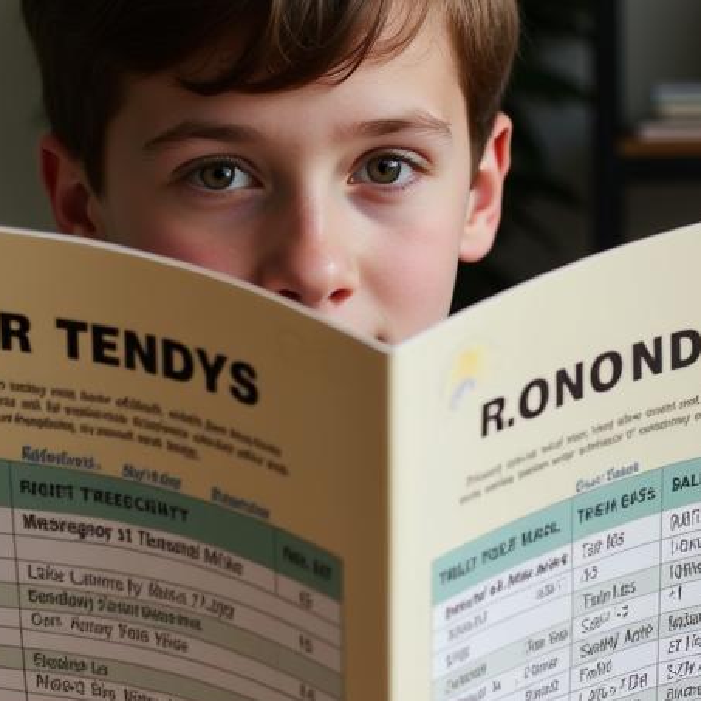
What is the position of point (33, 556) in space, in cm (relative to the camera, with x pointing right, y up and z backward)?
(-11, -7, -60)

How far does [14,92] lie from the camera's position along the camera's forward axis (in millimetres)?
2410

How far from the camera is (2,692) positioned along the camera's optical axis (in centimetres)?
62

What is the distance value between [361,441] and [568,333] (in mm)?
82

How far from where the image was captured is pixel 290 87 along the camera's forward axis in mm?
848

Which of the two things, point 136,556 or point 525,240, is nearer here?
point 136,556

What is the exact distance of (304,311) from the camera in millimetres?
530

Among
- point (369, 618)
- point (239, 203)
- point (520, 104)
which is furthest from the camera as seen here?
point (520, 104)

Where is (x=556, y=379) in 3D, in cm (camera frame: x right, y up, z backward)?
(6, -1, -57)

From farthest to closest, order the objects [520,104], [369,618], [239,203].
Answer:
1. [520,104]
2. [239,203]
3. [369,618]

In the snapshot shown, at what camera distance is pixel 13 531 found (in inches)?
23.7

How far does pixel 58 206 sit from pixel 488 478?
0.51 m

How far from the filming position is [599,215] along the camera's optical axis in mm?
1921

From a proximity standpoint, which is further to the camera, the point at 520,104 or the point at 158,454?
the point at 520,104

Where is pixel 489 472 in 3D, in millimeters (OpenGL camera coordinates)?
(43, -38, -556)

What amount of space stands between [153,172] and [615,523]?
0.36 meters

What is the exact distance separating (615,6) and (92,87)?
110 centimetres

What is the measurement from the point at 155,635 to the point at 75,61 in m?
0.42

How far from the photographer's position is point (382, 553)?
532 mm

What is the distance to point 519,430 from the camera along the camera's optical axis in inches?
22.1

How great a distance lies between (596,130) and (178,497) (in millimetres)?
1399

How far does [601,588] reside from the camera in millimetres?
603
